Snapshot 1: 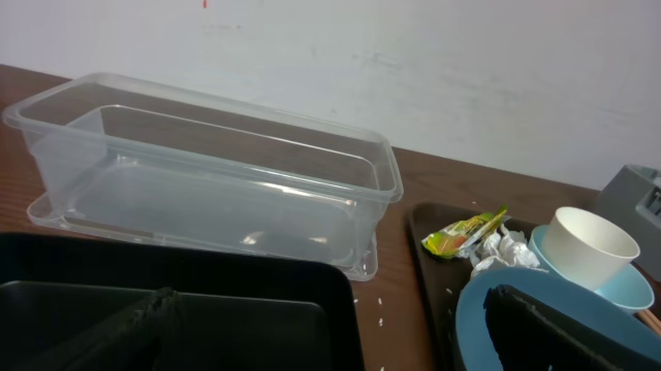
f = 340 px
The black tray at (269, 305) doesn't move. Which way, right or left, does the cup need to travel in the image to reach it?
left
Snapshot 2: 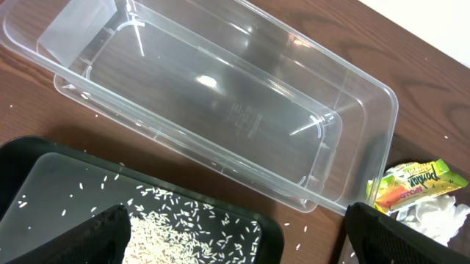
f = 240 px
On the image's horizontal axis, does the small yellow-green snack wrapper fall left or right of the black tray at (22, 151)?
right
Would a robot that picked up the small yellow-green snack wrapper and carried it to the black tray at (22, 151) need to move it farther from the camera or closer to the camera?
closer
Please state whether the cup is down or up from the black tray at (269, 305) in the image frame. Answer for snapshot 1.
up
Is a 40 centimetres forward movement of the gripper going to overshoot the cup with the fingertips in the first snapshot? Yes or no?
Yes.
